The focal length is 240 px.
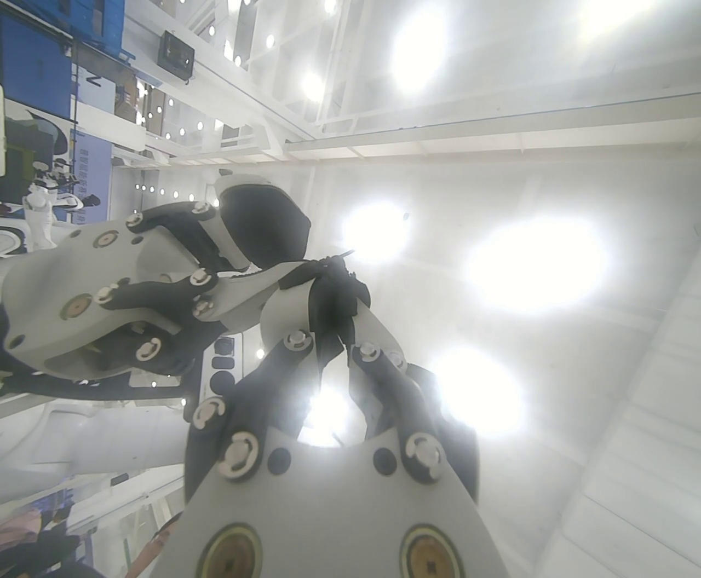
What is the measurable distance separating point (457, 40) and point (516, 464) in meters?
6.385

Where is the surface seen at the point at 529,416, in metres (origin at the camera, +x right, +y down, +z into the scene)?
(2.599, 1.757, 3.301)

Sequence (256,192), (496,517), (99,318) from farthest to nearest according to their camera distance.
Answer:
(496,517) > (256,192) > (99,318)

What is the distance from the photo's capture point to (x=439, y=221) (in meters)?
4.222

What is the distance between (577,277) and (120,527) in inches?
388.03

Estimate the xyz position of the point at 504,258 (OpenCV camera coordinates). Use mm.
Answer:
(2445, -412, 3561)

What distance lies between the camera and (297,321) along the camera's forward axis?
0.107 m

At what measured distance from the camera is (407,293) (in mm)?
4549

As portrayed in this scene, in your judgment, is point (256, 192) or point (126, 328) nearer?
point (126, 328)

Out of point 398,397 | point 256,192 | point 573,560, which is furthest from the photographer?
point 573,560

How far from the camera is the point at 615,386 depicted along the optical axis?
2.807m

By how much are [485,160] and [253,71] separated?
562.2 centimetres

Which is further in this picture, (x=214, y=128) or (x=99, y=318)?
(x=214, y=128)

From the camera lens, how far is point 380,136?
4.800 meters

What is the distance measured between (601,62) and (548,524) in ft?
18.701

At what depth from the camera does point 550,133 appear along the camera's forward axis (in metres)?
3.065

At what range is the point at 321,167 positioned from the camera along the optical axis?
20.325 feet

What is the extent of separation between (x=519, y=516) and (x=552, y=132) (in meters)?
5.082

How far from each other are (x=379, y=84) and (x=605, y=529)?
23.821ft

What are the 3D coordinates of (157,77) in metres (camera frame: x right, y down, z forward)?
(-3.515, -4.098, 4.776)

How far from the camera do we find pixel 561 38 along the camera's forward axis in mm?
3082

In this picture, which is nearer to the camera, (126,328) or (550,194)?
(126,328)

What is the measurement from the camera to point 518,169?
3.519m
